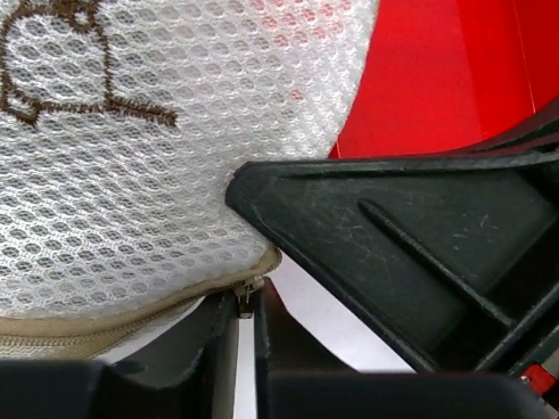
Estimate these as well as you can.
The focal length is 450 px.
Question: Under 5 cm from the camera, the surface at <539, 287>? (yes/no)
Answer: no

Question: The surface at <507, 6> and the surface at <141, 202>: which is further from the camera? Answer in a sentence.
Answer: Of the surface at <507, 6> and the surface at <141, 202>, the more distant from the viewpoint is the surface at <507, 6>.

Question: What depth does the camera see the surface at <18, 280> at? Answer in a sentence.
Answer: From the lens, the surface at <18, 280> is about 10.4 cm away.

Question: Judge whether the surface at <88, 199> lies more than 4 cm away from the camera. (yes/no)
Answer: yes

